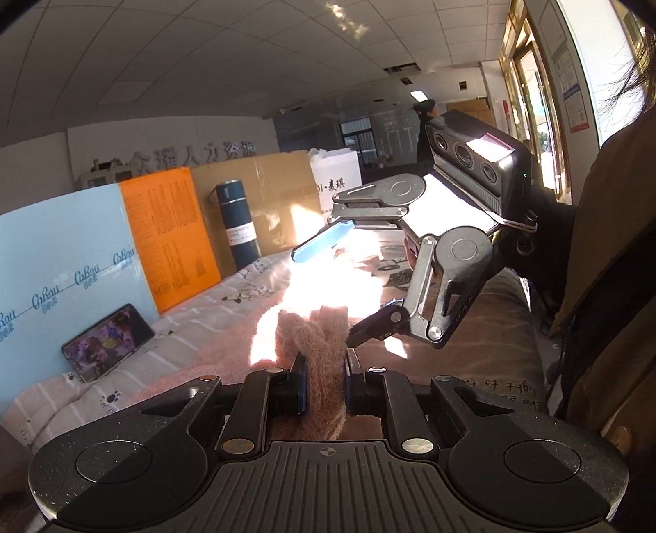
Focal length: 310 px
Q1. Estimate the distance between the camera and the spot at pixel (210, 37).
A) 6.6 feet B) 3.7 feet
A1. A) 6.6 feet

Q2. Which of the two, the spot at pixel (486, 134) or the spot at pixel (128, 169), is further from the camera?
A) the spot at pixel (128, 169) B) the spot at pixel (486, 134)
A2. A) the spot at pixel (128, 169)

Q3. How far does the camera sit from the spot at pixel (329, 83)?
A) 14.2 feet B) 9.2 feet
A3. A) 14.2 feet

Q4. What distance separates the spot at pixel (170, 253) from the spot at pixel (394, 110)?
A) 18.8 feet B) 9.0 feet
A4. A) 18.8 feet

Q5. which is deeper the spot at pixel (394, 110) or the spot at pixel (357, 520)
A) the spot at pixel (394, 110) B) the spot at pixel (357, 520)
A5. A) the spot at pixel (394, 110)

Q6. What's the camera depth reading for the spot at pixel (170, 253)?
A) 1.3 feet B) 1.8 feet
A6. B) 1.8 feet

